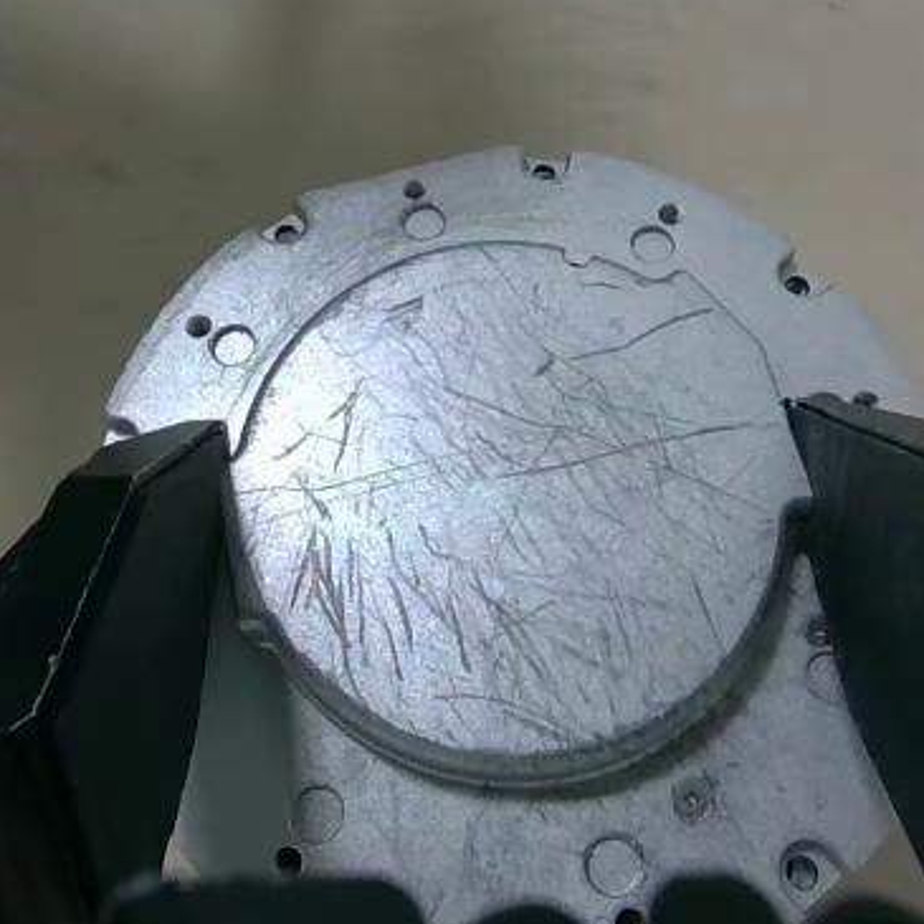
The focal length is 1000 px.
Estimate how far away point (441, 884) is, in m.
0.083
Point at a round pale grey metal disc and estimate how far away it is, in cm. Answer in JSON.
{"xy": [494, 373], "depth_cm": 10.2}
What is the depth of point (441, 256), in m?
0.108
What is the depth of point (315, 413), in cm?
10.1
